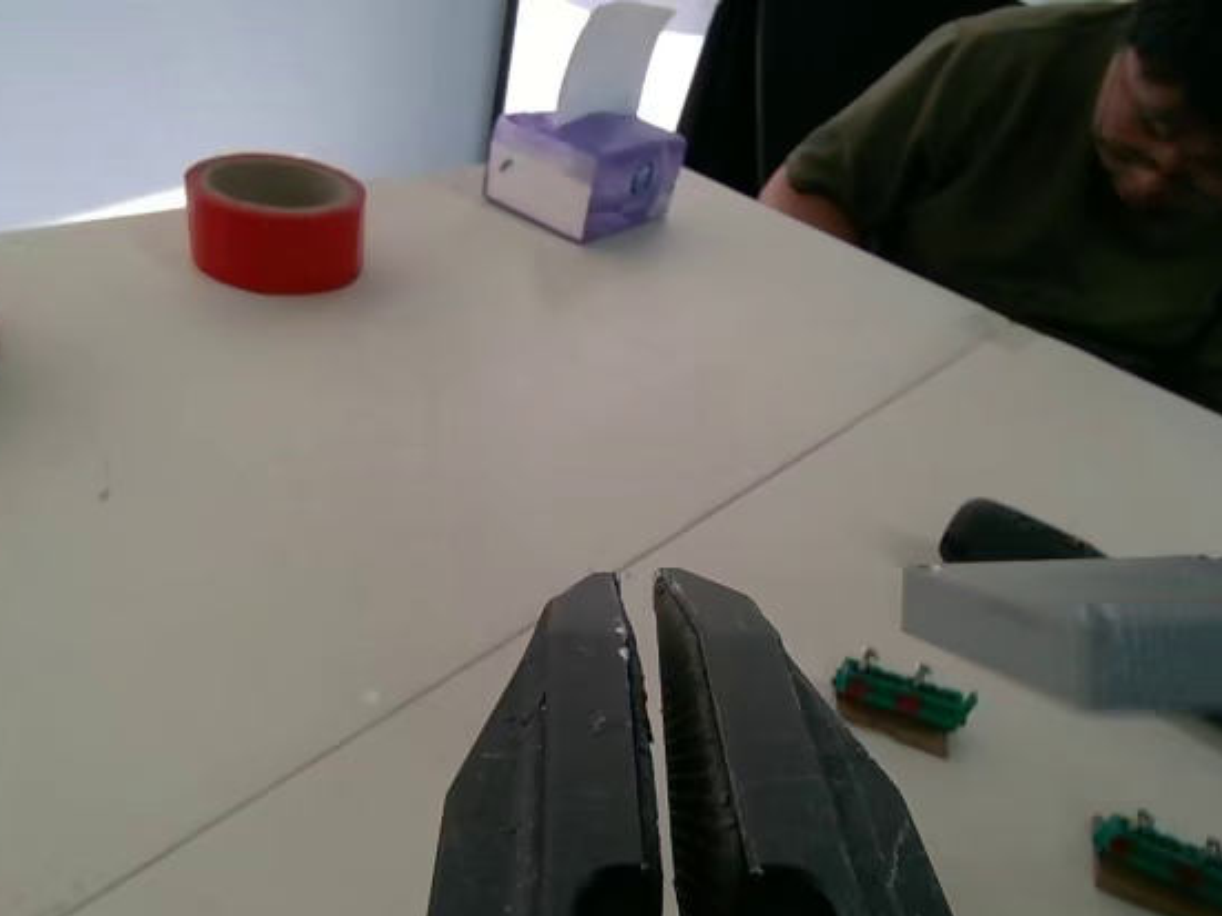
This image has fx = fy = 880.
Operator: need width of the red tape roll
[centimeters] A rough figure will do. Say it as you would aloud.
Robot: Nine centimetres.
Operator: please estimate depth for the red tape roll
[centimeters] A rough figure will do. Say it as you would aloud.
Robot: Forty-five centimetres.
